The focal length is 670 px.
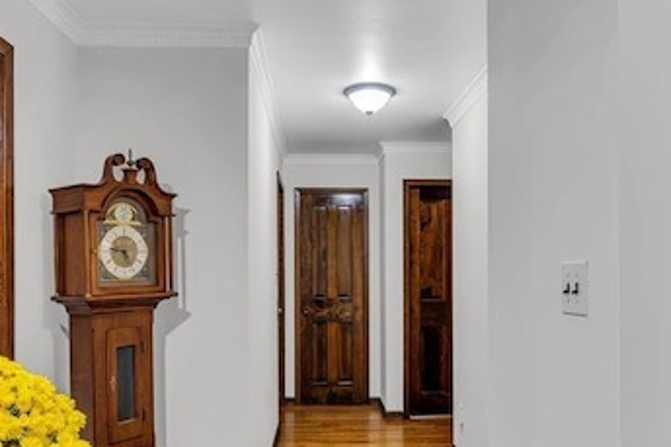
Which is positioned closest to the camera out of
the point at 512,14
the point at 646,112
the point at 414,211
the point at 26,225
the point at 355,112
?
the point at 646,112

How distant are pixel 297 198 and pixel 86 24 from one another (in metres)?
3.46

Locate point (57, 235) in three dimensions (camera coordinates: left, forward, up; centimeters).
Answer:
(107, 259, -5)

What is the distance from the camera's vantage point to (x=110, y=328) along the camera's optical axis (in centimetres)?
257

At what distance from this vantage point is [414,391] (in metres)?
5.58

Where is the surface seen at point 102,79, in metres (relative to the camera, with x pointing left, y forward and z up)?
(1.03, 2.98, 0.63)

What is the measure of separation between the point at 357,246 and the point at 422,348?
3.85 ft

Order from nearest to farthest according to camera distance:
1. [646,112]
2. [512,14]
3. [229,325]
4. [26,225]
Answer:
1. [646,112]
2. [512,14]
3. [26,225]
4. [229,325]

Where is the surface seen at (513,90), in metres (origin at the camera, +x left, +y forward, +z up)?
(-0.53, 1.99, 0.39)

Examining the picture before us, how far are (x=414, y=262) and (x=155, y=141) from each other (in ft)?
10.3

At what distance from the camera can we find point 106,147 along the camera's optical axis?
296cm

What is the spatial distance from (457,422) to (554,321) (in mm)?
2921

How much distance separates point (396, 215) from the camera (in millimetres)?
5646

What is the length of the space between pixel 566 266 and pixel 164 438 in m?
2.06

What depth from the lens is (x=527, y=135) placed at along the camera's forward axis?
187 cm

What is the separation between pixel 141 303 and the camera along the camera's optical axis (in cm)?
267

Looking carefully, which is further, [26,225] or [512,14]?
[26,225]

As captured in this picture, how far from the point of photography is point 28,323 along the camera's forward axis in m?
2.46

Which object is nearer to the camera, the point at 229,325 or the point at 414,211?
the point at 229,325

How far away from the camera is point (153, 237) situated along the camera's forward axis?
8.96 feet

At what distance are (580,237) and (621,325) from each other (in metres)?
0.26

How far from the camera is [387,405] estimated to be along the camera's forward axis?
565cm

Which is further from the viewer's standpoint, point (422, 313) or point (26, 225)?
point (422, 313)
